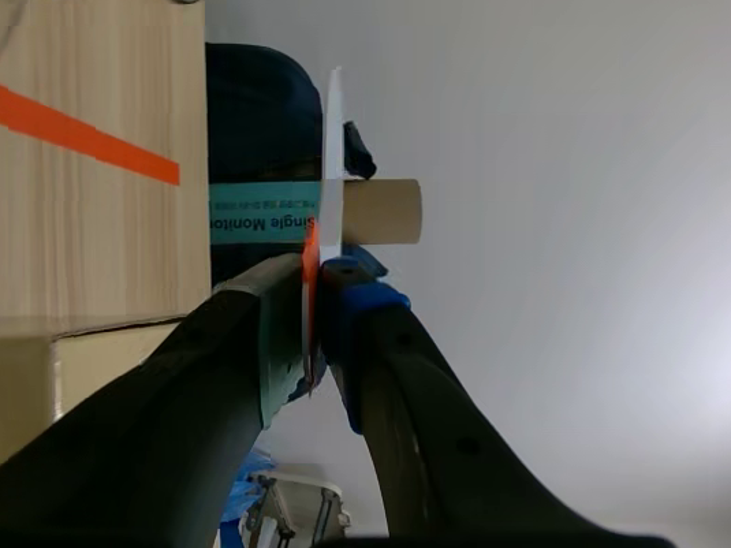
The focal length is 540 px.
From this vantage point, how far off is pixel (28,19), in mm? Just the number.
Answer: 280
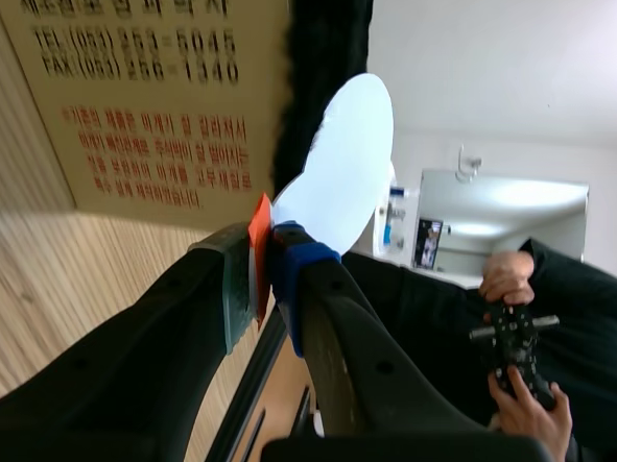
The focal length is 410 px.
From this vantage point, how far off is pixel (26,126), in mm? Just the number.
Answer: 147
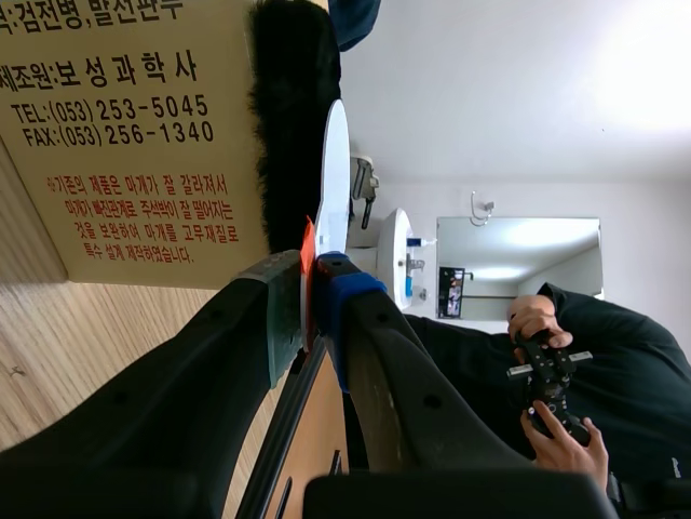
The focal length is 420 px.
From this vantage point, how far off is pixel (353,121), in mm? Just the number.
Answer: 1931
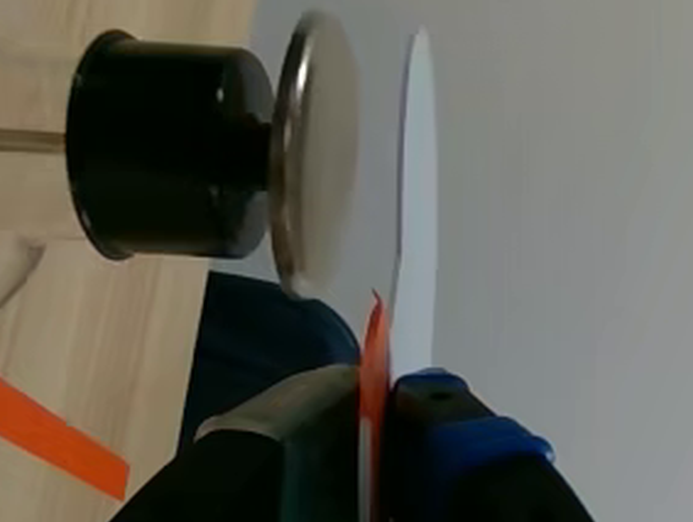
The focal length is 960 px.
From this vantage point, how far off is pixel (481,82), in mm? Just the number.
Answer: 752
